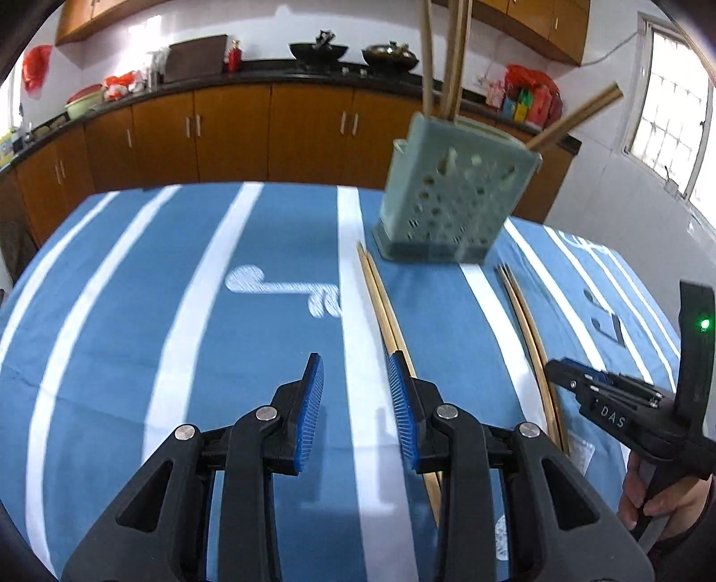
Prompt: Measure point (431, 496) to point (485, 268), straight line. Give it in millimetres. Just the number.
Response: 245

Prompt: In this picture, how far from the camera is point (550, 384)? Give it in millimetres. Just the number.
Response: 184

Prompt: What distance is point (529, 426) from the camera at? Give it in millimetres. Just the number.
Response: 65

Prompt: In this picture, how far from the camera is point (485, 268)? Give it in millimetres. Just the number.
Response: 291

Prompt: Tell me the distance from the camera to point (445, 246). Give it in millimetres. Just the number.
Response: 267

Prompt: Estimate how far from the lens point (531, 113) is. Give it in millimetres. Just the number.
Response: 1307

